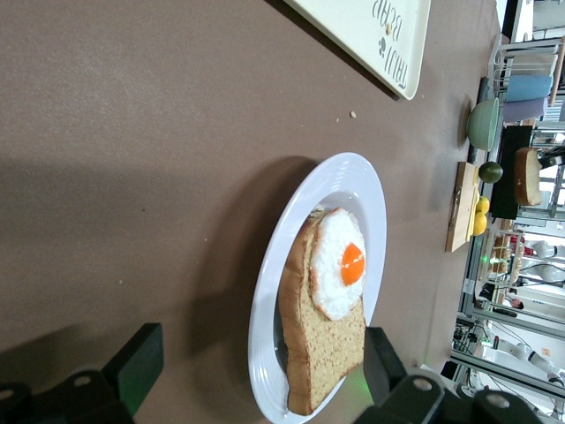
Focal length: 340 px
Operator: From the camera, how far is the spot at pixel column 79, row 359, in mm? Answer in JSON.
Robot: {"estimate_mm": 152}
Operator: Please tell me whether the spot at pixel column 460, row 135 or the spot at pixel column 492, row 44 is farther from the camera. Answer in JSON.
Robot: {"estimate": "spot at pixel column 492, row 44"}
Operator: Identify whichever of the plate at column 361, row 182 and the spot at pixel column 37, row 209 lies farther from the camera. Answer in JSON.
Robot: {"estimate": "plate at column 361, row 182"}
